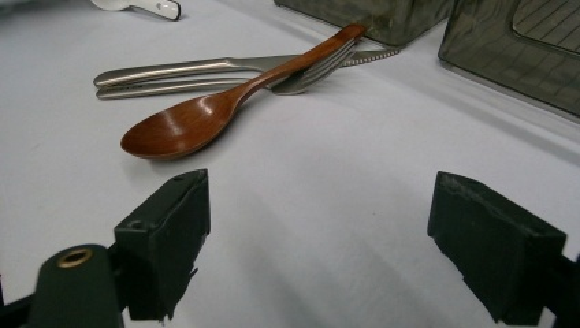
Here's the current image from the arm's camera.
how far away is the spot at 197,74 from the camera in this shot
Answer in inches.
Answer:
Approximately 8.8 in.
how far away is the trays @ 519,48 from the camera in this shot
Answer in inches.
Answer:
Approximately 6.2 in.
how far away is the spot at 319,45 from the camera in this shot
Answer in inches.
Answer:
Approximately 8.4 in.
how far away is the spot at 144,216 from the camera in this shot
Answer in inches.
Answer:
Approximately 2.6 in.
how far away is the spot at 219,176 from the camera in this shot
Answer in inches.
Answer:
Approximately 6.3 in.
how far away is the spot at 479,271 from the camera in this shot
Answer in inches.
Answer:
Approximately 2.9 in.
